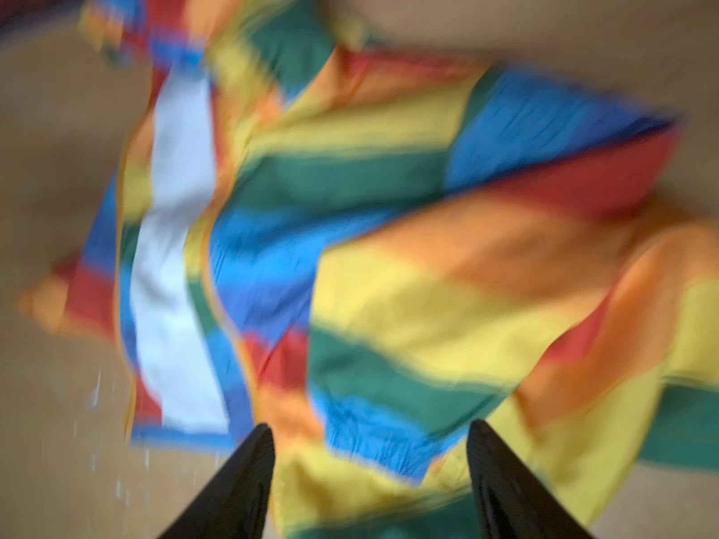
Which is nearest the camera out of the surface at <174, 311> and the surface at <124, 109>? The surface at <174, 311>
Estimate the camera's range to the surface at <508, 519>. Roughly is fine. 7 cm
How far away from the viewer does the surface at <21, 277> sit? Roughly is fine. 41 cm
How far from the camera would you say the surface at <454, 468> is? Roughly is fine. 22 cm
